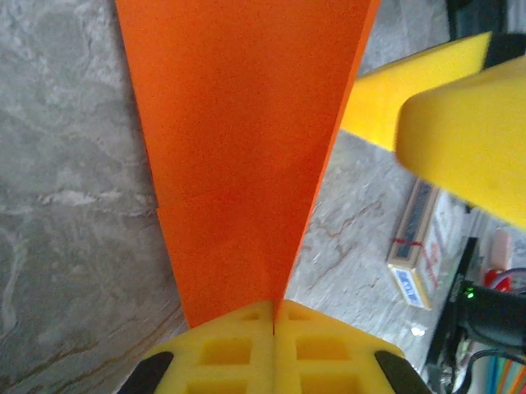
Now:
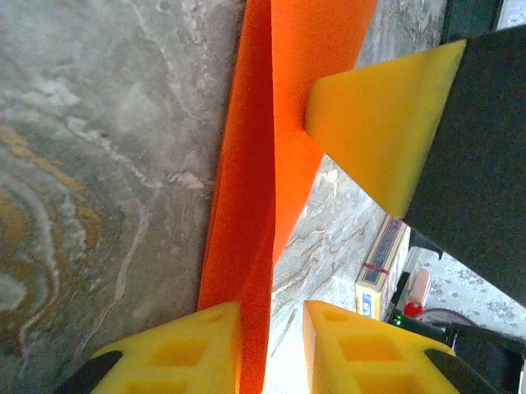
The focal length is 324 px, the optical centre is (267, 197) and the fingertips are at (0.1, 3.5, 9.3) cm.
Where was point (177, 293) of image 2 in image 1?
[95, 312]
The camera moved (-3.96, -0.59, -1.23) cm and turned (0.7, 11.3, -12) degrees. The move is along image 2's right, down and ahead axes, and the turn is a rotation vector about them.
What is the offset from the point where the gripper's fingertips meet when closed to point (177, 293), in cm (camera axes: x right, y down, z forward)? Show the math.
In image 1: (95, 312)
Lens distortion: small
Corrected for the turn = (95, 312) rotated by (-0.7, -11.3, 12) degrees = (-24, 282)
Shift in x = -24 - 177 = -201 px
Pixels from centre = -24 - 267 = -291 px
Depth = (focal length * move right - pixels from centre * move ahead) / shift = (324 * (-3.96) - (-291) * (-1.23)) / (-201) = (-1283.04 - 357.93) / (-201) = -1640.97 / (-201) = 8.2 cm
Right of the camera = (x - centre x) * depth / focal length = (177 - 267) * 8.2 / 324 = -2.3 cm
Down from the camera = (y - centre y) * depth / focal length = (293 - 197) * 8.2 / 324 = 2.4 cm
From the fingertips = (right, down, depth) - fingertips = (-2.3, 2.4, 8.2) - (0.1, 3.5, 9.3) = (-2.4, -1.1, -1.1) cm
Between the fingers? maybe
